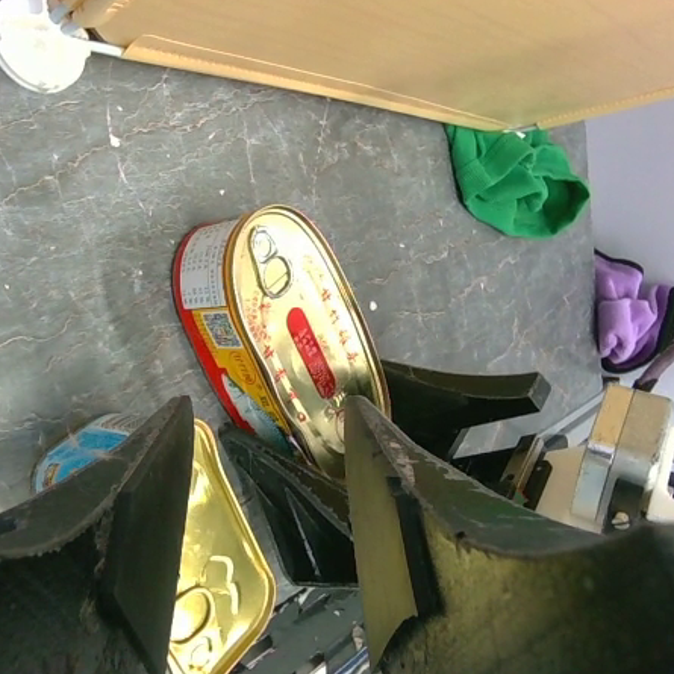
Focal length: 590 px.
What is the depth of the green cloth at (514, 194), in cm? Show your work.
Physical size ≈ 8.9 cm
Endpoints: (513, 235), (518, 133)
Apparent size = √((518 − 513)² + (235 − 133)²) = 102 px
Depth = focal length × physical size ÷ apparent size = 590 × 8.9 ÷ 102 = 51.5 cm
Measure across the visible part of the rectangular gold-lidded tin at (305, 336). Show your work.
Physical size ≈ 8.0 cm
Endpoints: (211, 381), (359, 311)
Apparent size = √((359 − 211)² + (381 − 311)²) = 164 px
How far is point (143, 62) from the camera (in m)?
0.250
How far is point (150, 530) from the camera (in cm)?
9.3
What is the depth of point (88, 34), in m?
0.232
